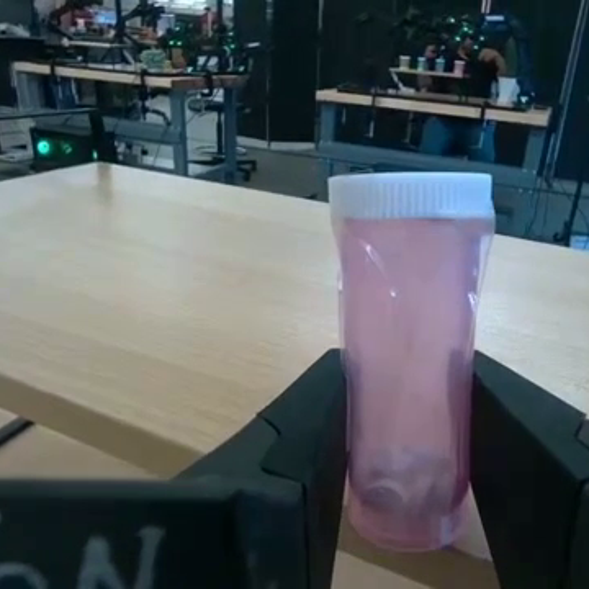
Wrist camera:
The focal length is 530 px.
The pink bottle @ x=409, y=354 measures 0.02 metres across.
Looking at the shelf @ x=121, y=280 and the pink bottle @ x=409, y=354, the camera sits closer to the pink bottle.
The longest measurement of the pink bottle @ x=409, y=354 is around 0.06 metres.
